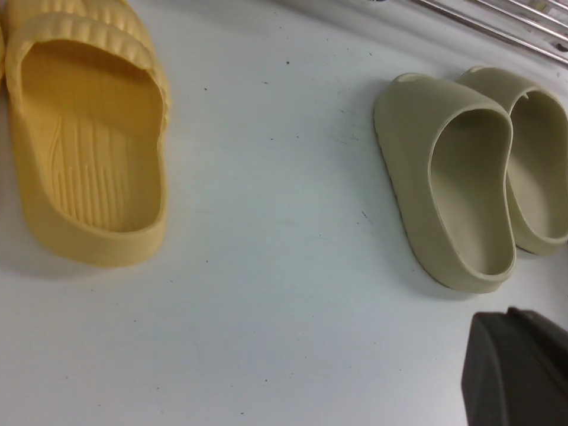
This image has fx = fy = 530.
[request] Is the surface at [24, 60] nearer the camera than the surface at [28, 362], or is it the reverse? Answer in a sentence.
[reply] That's the surface at [28, 362].
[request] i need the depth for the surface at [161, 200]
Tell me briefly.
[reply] Depth: 13.2in.
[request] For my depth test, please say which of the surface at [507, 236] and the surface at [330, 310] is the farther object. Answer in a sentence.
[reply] That's the surface at [507, 236].
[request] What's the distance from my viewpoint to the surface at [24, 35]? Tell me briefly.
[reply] Roughly 12.6in from the viewpoint.
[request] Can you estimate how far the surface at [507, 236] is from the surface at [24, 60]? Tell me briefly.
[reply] Straight line: 15.2in.
